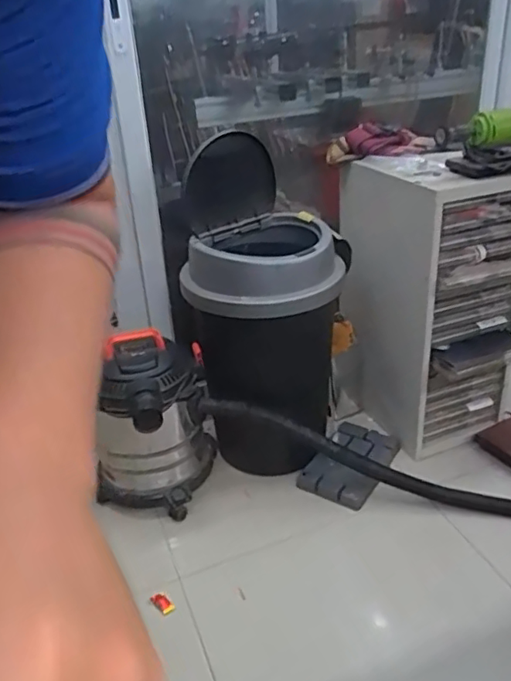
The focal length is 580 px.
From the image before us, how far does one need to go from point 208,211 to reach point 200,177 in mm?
77

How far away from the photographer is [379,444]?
153.3cm

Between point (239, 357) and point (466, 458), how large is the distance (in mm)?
676

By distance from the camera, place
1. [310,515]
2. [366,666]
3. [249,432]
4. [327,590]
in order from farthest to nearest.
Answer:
[249,432] > [310,515] > [327,590] > [366,666]

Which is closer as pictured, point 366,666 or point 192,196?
point 366,666

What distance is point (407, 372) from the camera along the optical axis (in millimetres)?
1439

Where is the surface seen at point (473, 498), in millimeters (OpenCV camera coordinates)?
(501, 364, 1339)

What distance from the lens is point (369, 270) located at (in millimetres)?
1460

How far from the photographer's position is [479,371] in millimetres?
1327

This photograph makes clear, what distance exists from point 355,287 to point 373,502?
1.782ft

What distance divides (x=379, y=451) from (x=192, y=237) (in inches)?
28.99

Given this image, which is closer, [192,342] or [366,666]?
[366,666]

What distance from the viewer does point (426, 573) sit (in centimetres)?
124.0

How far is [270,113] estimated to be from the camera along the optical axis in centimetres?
165.9

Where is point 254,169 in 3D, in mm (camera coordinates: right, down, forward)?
(-2, -408, 1388)

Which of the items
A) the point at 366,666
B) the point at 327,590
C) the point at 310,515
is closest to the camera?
the point at 366,666

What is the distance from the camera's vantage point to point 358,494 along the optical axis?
4.485 ft

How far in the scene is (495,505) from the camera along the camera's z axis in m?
1.324

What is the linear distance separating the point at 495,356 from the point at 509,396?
1.223 feet

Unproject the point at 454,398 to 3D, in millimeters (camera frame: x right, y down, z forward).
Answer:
(508, 148, 1486)

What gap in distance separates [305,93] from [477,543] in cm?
124.7

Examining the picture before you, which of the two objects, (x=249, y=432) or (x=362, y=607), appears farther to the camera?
(x=249, y=432)

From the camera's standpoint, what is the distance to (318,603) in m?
1.208
